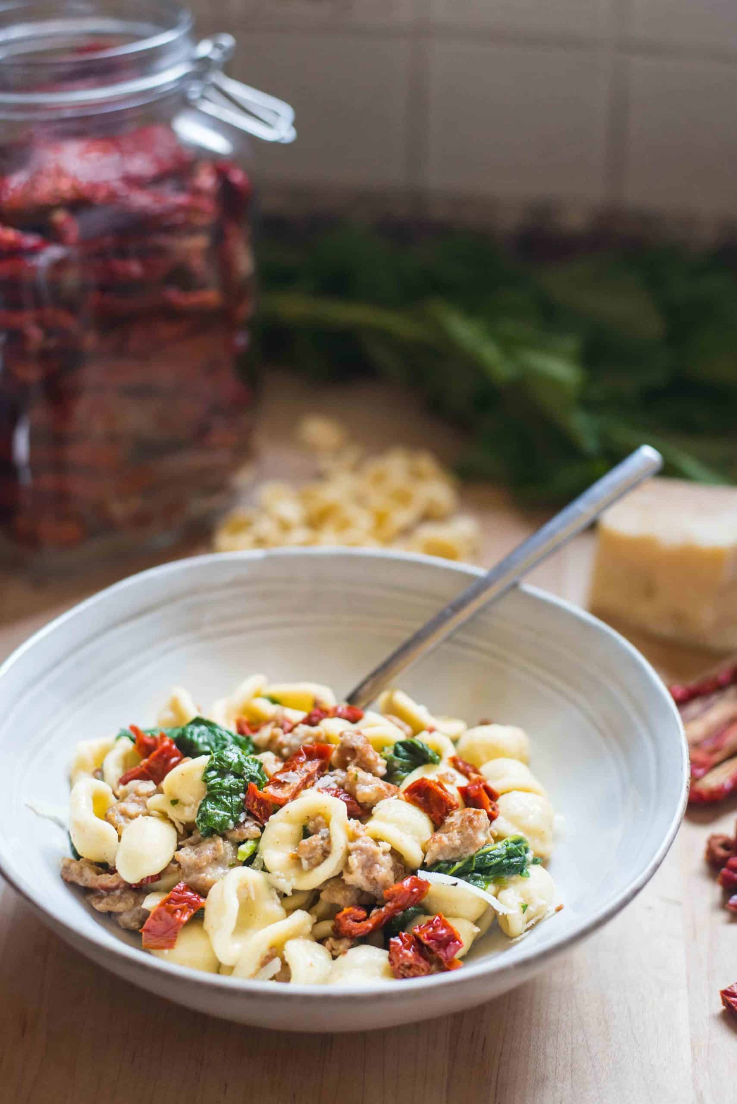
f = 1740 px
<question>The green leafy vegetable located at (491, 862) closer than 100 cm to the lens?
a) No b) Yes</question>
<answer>b) Yes</answer>
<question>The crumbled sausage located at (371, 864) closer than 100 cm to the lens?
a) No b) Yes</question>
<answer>b) Yes</answer>
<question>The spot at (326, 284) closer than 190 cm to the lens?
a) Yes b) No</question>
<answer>a) Yes</answer>
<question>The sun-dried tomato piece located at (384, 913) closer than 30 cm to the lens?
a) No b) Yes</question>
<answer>a) No</answer>
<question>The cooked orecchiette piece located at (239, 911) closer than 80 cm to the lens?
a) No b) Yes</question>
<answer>b) Yes</answer>
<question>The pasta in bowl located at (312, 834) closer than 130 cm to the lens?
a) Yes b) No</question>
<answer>a) Yes</answer>
